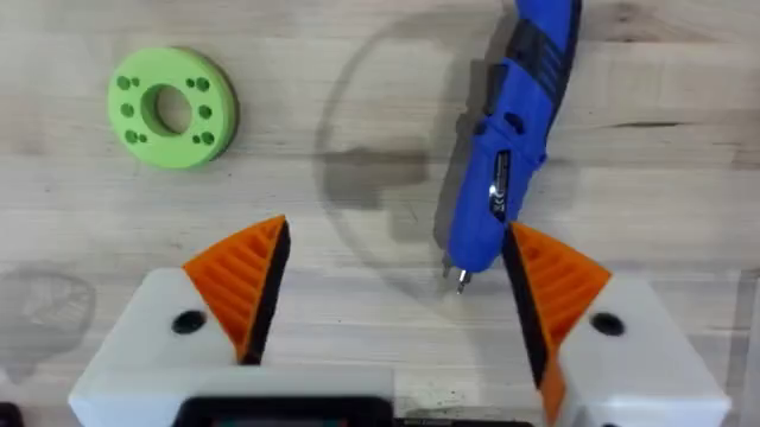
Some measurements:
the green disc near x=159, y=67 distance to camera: 12.0 inches
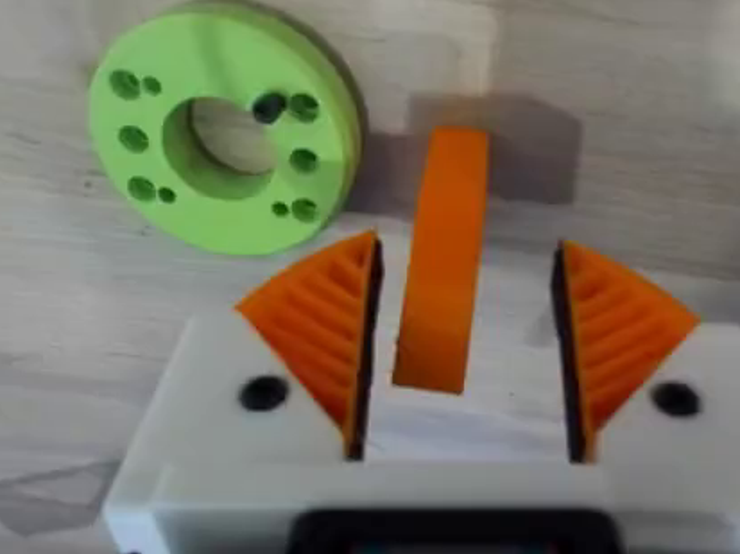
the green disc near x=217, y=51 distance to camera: 7.9 inches
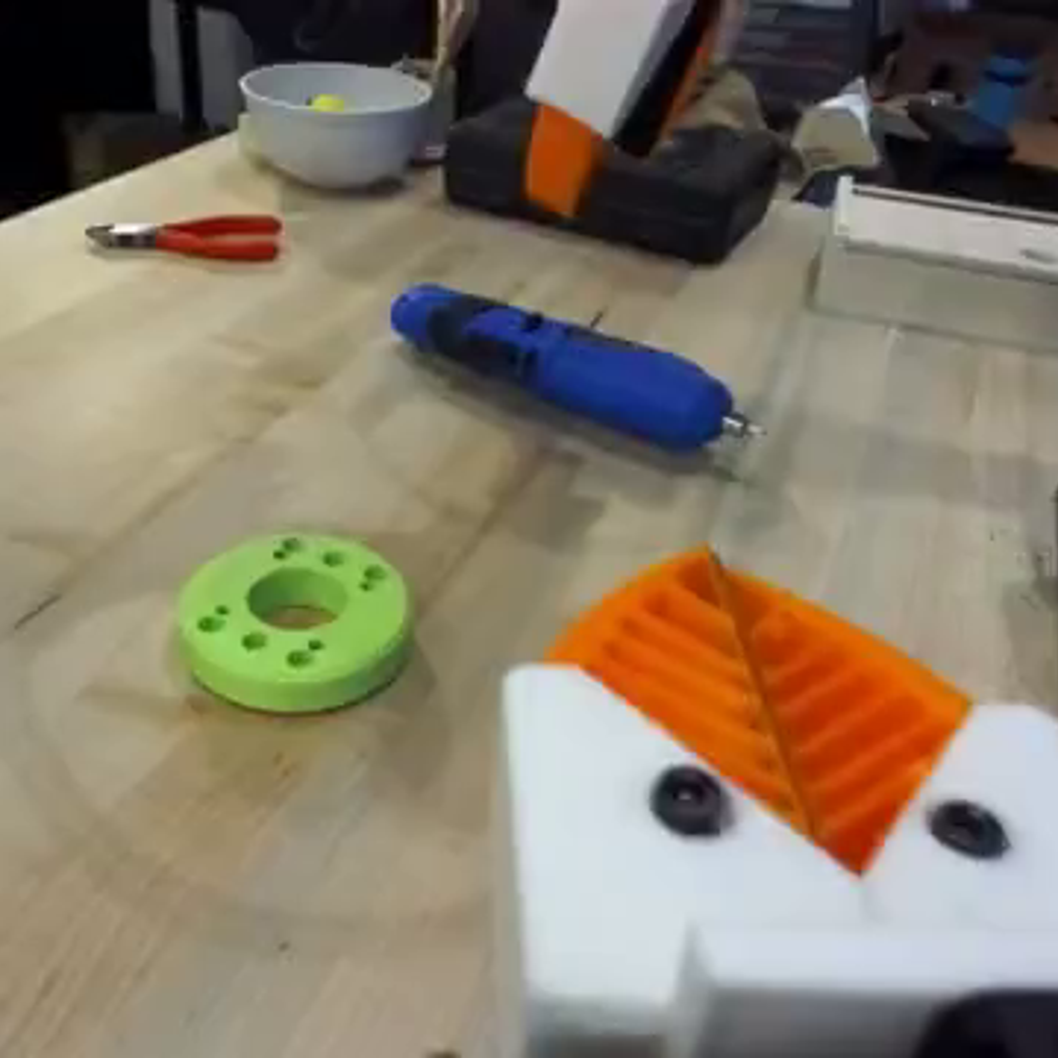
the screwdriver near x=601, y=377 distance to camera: 21.8 inches
